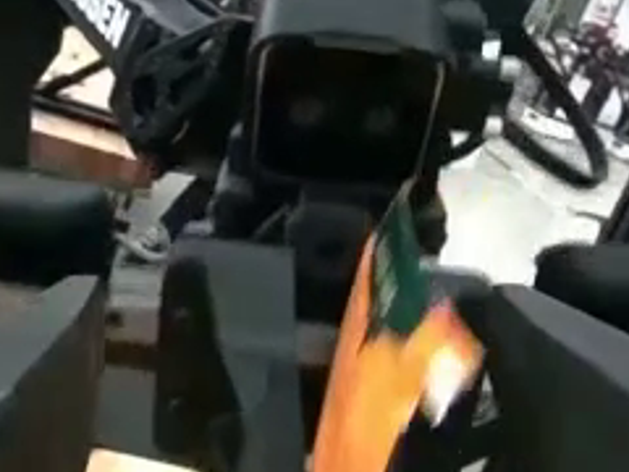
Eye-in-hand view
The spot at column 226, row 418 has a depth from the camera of 20.0 centimeters.
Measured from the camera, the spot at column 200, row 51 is 30.8 centimeters away.
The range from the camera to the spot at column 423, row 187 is 23.1 centimeters.
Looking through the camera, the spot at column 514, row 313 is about 10.2 centimeters away.
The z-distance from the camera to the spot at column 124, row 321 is 21.4 centimeters.
